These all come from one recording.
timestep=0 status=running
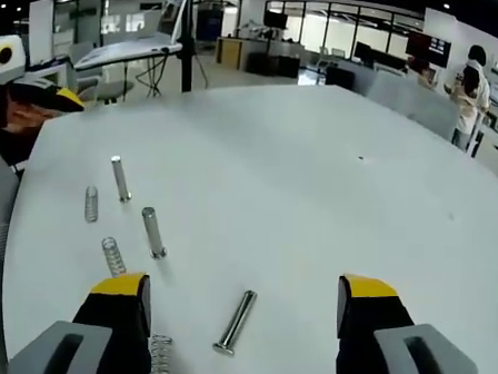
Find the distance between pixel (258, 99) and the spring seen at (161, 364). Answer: 0.665 m
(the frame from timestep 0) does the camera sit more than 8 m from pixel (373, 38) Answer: no
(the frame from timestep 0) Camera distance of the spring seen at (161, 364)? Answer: 0.129 m
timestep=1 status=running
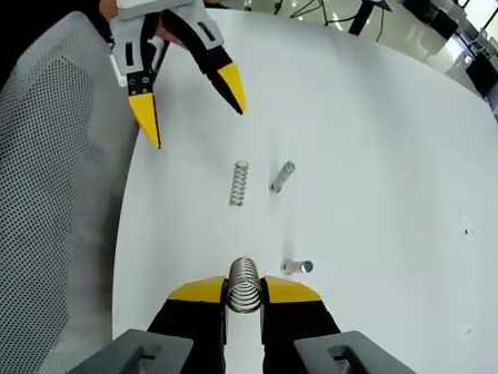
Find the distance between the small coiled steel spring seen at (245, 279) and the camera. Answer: 0.114 m
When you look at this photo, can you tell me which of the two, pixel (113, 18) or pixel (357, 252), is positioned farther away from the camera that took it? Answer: pixel (357, 252)
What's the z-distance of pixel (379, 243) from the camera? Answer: 0.278 m
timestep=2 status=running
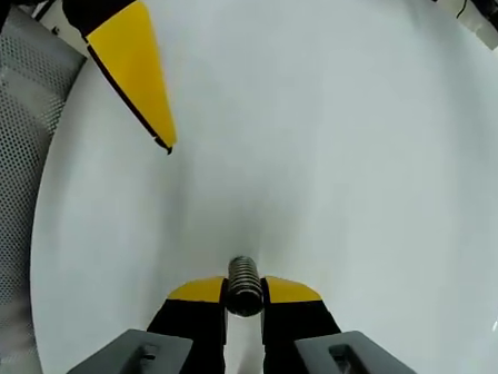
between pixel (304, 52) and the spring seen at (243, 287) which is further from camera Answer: pixel (304, 52)
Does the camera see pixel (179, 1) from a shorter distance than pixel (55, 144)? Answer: no
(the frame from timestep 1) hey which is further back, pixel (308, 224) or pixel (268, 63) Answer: pixel (268, 63)
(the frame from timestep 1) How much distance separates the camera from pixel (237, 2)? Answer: 1.670 m
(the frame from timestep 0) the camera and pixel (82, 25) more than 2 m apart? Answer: yes
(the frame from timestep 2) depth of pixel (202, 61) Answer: 0.153 m
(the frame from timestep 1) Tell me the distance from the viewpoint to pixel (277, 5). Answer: 1.739 m
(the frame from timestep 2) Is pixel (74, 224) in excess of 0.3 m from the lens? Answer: no
